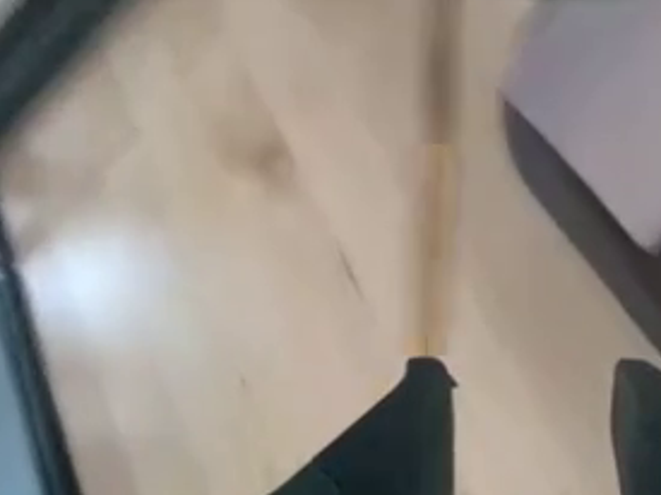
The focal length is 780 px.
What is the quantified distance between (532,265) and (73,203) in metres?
0.35

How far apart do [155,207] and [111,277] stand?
2.13 inches

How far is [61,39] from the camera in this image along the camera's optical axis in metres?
0.60

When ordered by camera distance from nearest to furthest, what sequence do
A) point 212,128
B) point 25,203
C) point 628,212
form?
point 628,212 → point 212,128 → point 25,203

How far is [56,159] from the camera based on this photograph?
590 mm

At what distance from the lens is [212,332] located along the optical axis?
17.81 inches

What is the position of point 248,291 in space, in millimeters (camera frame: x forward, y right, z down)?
(442, -43, 25)

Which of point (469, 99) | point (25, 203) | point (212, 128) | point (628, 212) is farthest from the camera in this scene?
point (25, 203)

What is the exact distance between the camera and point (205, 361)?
0.45 m

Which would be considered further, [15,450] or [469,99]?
[15,450]

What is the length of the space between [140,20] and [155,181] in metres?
0.13

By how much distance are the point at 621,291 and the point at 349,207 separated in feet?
0.52

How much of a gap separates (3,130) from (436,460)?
0.62m

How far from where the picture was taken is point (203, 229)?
47.7 cm

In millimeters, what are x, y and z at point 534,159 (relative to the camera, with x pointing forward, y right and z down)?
(335, 91, -39)

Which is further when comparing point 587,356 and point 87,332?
point 87,332

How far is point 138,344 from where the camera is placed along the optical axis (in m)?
0.49

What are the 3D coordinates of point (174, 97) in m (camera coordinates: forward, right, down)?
(0.521, -0.096, -0.096)

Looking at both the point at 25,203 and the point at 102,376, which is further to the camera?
the point at 25,203

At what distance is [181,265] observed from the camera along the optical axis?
482 mm

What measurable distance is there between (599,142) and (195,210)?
255mm

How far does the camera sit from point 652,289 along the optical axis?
0.29 meters

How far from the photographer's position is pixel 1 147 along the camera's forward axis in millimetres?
639
